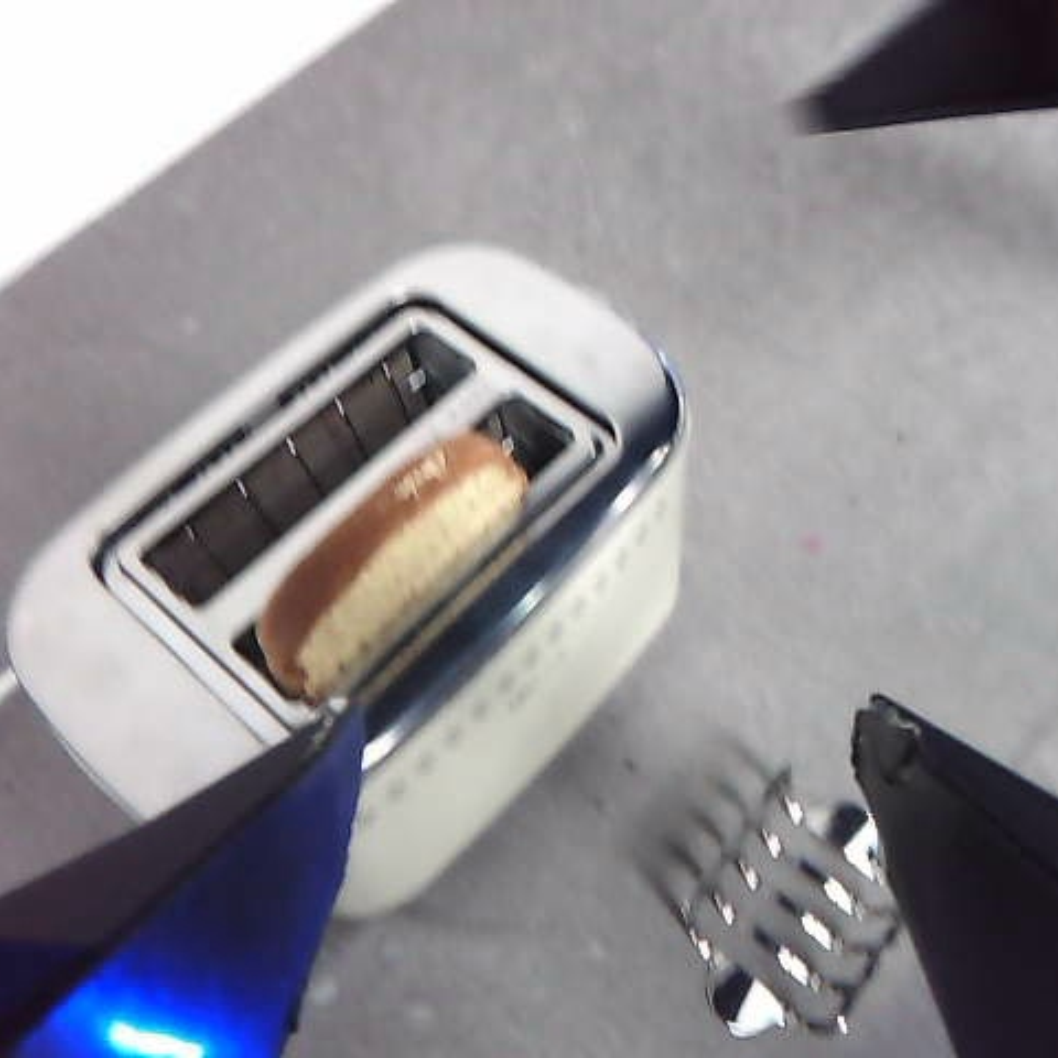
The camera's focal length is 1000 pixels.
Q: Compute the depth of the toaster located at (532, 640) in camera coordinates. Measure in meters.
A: 0.363 m
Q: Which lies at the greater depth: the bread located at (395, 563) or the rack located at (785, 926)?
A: the rack
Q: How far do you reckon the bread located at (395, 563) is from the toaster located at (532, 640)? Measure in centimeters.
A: 6.1 cm
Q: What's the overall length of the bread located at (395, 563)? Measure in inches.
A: 4.3 in
